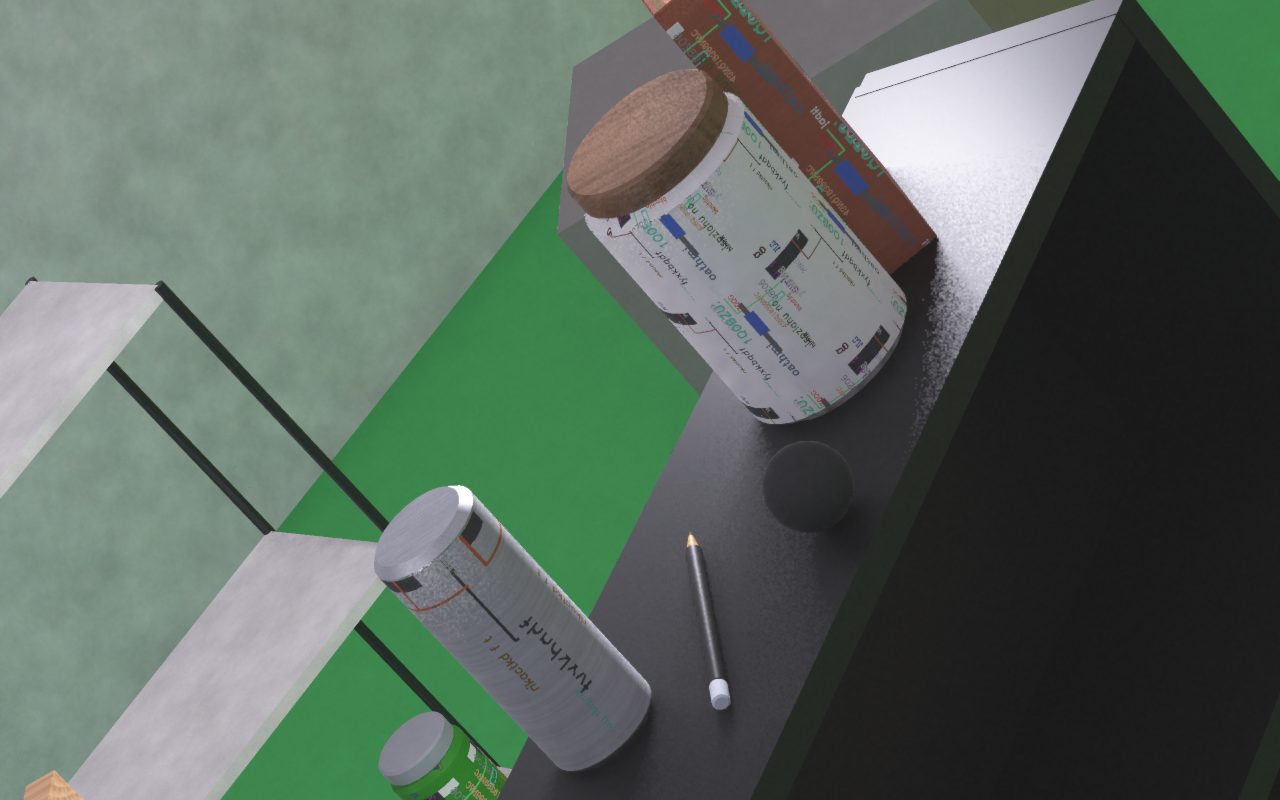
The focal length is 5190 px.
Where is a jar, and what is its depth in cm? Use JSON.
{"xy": [736, 247], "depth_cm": 227.4}
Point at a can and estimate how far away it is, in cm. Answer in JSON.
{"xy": [513, 628], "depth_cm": 218.8}
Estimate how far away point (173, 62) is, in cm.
578.1
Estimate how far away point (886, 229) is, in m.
2.37
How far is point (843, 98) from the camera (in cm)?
443.9
